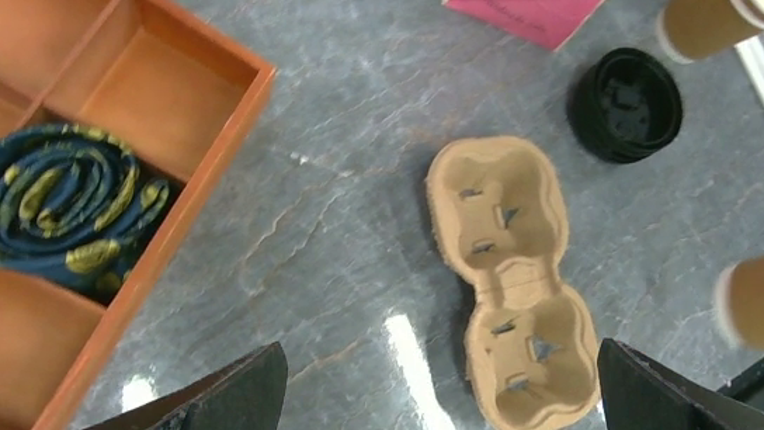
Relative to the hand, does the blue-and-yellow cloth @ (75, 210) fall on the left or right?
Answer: left
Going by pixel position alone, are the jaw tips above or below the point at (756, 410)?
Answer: above
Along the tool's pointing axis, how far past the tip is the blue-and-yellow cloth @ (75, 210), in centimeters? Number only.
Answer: 13.1
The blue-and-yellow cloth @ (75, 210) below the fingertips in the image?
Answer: no
